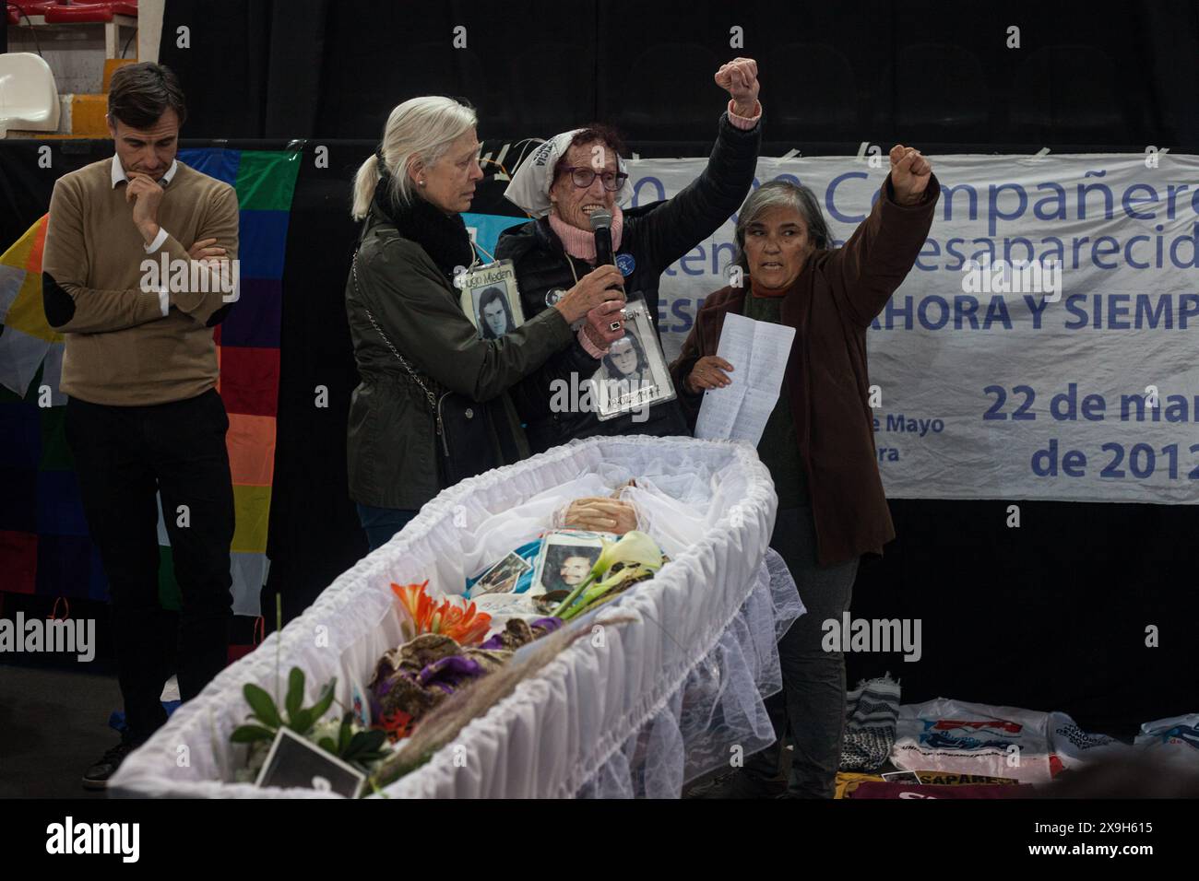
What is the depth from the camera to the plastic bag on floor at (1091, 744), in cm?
414.5
